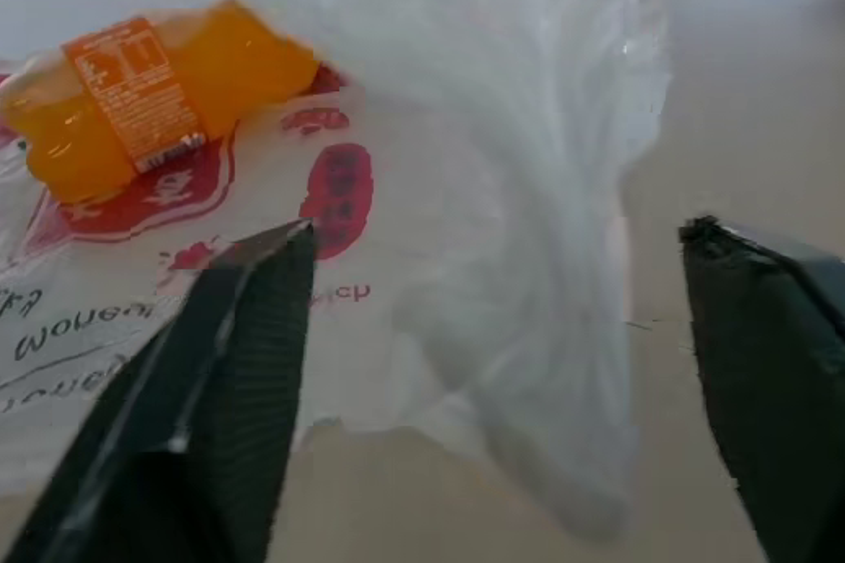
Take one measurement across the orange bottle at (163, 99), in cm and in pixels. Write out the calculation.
True span: about 5.6 cm
Edges: (124, 22), (189, 149)
Span in pixels = sqrt((189 - 124)^2 + (149 - 22)^2) = 143 px
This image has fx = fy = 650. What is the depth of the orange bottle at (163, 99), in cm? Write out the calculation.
Depth = focal length * true span / span in pixels = 650 * 5.6 / 143 = 25.5 cm
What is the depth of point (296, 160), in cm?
26.5
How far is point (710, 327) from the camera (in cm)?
9.0
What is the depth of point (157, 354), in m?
0.065
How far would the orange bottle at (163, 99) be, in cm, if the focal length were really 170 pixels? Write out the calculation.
Depth = focal length * true span / span in pixels = 170 * 5.6 / 143 = 6.7 cm
